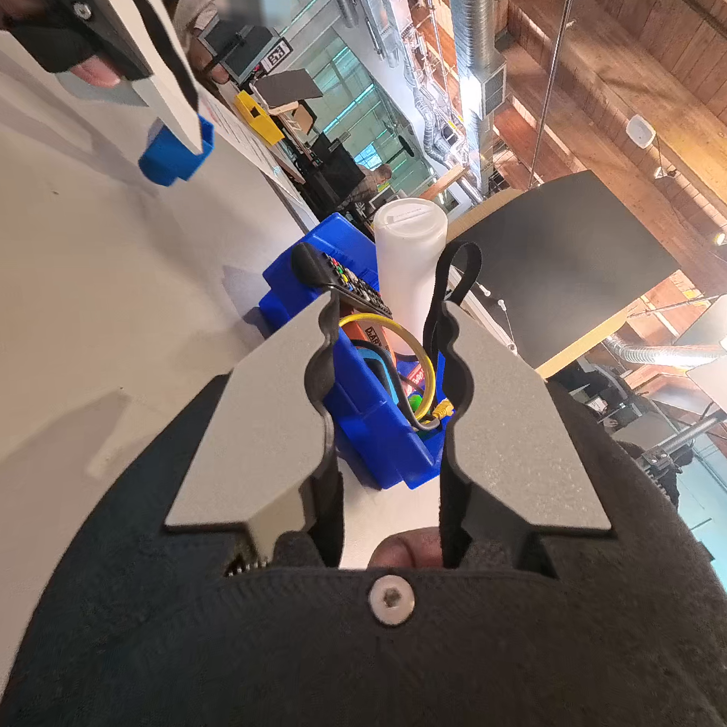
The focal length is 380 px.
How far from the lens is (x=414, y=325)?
0.435 m

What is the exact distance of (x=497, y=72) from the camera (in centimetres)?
362.5

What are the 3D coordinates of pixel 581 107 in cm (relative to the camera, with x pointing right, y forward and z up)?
(249.5, 393.8, 292.4)

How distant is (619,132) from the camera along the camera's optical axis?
3.668 meters

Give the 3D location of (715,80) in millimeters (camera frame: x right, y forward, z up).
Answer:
(2574, 2426, 2066)

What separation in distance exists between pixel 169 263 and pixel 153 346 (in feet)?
0.279

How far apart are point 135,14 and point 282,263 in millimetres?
155

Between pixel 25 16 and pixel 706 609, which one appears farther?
pixel 25 16

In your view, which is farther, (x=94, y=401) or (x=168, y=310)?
(x=168, y=310)

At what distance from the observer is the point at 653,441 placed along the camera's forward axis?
4219 mm

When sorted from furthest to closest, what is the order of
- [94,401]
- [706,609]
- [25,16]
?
1. [25,16]
2. [94,401]
3. [706,609]

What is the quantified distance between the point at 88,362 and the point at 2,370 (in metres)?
0.030

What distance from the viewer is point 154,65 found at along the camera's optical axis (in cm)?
21.0

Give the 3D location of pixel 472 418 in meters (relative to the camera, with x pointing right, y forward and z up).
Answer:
(0.025, 0.083, -0.012)

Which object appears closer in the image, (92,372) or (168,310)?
(92,372)

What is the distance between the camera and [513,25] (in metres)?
3.980

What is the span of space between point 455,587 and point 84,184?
296 millimetres

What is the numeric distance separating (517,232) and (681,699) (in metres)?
0.755

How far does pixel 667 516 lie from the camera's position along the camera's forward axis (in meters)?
0.064

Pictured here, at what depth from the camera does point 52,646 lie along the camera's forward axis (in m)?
0.054

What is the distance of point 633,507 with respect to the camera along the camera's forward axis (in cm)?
6.5

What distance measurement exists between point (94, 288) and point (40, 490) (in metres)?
0.106

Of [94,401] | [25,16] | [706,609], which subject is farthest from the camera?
[25,16]
